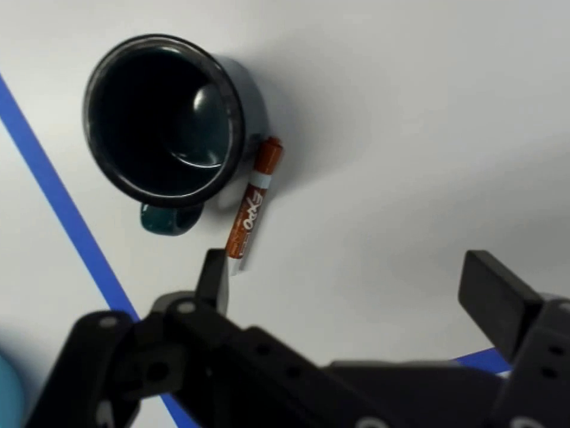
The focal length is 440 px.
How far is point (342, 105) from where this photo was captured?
333 millimetres

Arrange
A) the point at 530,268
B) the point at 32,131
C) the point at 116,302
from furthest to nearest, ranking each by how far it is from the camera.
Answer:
1. the point at 116,302
2. the point at 32,131
3. the point at 530,268

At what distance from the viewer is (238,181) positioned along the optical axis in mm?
359

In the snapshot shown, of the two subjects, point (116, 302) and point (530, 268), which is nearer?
point (530, 268)

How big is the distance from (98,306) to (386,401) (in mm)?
389

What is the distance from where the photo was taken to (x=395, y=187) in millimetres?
344

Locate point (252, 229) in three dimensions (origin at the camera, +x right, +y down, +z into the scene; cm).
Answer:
(-2.7, 1.3, 35.9)

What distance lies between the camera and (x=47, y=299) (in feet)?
1.381

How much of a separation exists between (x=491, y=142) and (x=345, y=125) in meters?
0.105

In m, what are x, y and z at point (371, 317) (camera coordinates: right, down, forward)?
(0.073, 0.088, 0.375)

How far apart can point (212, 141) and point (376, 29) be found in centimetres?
14.4

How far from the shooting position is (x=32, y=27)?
1.140ft

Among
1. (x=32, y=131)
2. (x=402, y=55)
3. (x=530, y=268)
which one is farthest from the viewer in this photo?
(x=32, y=131)

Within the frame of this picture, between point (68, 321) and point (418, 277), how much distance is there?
336 millimetres

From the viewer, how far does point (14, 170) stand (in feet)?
1.264

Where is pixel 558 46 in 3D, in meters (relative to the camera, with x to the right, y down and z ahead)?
(0.182, -0.112, 0.303)

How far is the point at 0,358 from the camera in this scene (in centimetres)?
43.2

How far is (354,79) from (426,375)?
269mm

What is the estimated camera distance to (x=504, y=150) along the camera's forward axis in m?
0.325

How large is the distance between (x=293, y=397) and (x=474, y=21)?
30.8 cm

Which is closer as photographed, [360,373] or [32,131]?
[360,373]

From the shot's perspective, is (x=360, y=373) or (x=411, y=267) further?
(x=411, y=267)

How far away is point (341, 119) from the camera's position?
0.336 m
